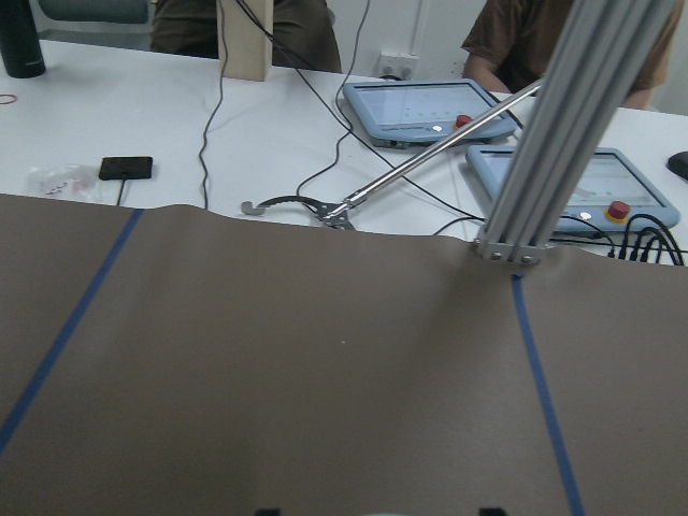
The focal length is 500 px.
1. How far is the point at 296,37 located from the point at 412,332?
A. 631 mm
B. 968 mm
B.
2. Compute the depth of the point at 15,366 in camera coordinates.
A. 212 mm
B. 692 mm
C. 383 mm
D. 118 mm
C.
3. Can you tell how far the point at 530,501 is from the camera?
A. 347 mm
B. 492 mm
A.
